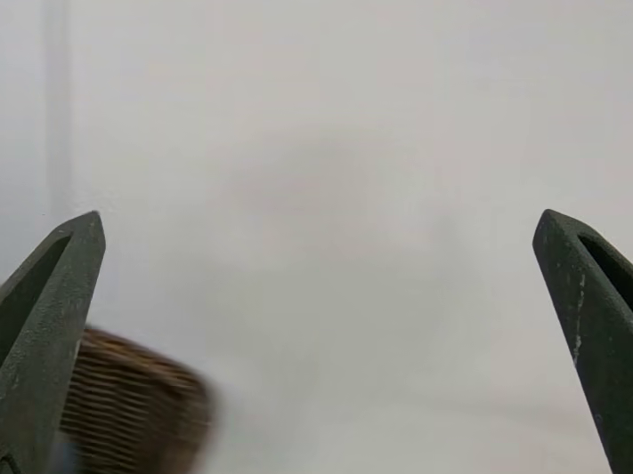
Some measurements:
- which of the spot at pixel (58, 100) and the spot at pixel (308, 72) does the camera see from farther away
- the spot at pixel (58, 100)
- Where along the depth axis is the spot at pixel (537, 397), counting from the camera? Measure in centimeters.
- 27 centimetres
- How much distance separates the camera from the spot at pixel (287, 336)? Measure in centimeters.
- 30 centimetres
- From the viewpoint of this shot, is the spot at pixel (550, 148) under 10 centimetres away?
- nope
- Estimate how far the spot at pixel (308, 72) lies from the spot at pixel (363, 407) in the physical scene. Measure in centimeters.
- 17 centimetres
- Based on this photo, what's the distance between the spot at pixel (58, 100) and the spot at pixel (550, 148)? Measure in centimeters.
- 22 centimetres
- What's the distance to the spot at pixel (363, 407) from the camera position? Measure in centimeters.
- 30 centimetres
